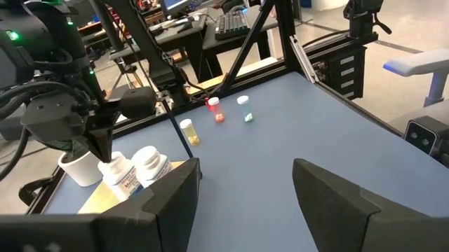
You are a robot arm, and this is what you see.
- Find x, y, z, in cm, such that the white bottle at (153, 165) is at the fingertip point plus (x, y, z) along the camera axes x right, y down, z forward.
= -11.5, 3.5, 21.7
